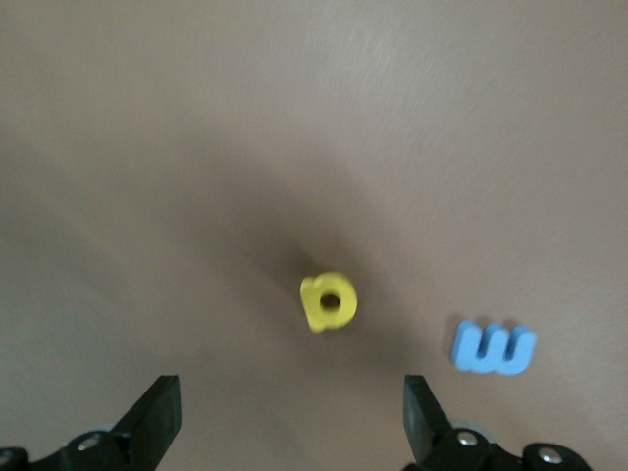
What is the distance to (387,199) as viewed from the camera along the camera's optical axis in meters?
0.173

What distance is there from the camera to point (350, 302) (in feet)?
0.579

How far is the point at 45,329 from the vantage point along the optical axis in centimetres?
18.9

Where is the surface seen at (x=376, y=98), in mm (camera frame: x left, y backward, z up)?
(-25, -162, 60)

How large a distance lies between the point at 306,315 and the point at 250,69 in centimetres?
11.4

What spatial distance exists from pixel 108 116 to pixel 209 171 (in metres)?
0.049

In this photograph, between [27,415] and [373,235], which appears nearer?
[373,235]

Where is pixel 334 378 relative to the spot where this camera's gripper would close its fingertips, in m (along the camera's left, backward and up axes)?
(-0.019, -0.032, -0.009)

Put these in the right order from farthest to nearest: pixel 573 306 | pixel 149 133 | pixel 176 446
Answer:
pixel 176 446 > pixel 573 306 > pixel 149 133

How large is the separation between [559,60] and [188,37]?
0.507ft

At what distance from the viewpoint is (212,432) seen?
0.205 m

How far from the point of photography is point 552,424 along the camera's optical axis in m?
0.203

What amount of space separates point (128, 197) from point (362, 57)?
12.0 centimetres

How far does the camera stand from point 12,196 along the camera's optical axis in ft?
0.565

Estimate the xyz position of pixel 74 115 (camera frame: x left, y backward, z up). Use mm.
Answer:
(105, -163, 54)

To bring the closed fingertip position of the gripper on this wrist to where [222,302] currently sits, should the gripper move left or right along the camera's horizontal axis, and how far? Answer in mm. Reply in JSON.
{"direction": "left", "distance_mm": 36}

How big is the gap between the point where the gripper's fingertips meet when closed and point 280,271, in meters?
0.051

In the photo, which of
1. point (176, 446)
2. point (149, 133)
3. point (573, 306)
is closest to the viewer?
point (149, 133)

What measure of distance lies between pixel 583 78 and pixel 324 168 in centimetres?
11.6

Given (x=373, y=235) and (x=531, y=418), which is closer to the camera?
(x=373, y=235)

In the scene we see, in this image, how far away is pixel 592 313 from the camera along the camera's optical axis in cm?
18.6

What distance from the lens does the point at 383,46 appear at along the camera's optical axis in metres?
0.157

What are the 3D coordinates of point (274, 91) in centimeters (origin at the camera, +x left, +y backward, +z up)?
(1.8, -16.1, 6.3)

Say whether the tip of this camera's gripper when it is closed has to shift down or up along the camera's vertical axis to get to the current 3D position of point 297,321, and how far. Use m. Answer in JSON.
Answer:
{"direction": "up", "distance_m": 0.022}

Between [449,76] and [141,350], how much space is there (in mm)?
195

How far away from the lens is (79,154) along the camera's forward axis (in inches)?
6.59

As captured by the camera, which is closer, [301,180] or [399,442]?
[301,180]
